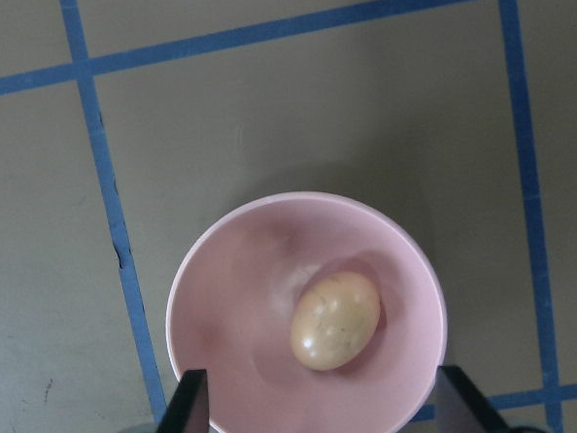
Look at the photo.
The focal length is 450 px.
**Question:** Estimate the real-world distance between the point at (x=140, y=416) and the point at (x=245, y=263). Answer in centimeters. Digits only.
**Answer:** 12.8

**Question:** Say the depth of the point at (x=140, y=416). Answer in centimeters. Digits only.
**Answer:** 28.2

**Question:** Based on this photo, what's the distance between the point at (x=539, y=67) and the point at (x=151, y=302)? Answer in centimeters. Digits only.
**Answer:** 25.9

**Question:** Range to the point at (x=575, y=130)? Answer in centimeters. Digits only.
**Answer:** 24.9

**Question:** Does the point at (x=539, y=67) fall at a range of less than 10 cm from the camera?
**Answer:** no

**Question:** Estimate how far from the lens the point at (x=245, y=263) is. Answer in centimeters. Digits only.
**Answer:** 24.6

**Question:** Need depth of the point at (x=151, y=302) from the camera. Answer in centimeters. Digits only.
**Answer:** 27.2

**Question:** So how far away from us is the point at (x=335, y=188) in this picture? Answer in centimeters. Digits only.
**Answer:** 25.9

